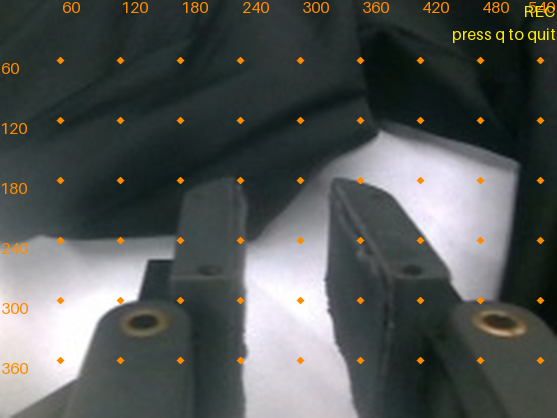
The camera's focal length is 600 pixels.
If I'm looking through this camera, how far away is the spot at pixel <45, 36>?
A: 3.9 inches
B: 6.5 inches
B
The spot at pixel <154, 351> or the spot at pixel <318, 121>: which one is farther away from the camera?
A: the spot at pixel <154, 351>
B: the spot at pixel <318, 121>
B
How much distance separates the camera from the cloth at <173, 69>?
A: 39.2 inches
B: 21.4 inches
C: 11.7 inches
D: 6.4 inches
D
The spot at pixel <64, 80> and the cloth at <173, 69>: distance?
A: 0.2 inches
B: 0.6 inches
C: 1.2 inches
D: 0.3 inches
C
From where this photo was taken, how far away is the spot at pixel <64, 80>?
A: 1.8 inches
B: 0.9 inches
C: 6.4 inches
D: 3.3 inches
C
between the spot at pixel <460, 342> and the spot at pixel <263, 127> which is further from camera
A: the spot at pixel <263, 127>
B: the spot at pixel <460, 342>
A
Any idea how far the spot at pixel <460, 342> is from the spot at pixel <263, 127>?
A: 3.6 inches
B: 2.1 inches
A
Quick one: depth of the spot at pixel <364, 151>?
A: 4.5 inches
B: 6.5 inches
B
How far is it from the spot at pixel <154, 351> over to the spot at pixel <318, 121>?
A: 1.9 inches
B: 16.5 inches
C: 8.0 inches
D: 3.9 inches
D
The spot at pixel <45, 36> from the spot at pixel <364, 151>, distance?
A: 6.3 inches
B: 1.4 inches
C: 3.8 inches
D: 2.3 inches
C
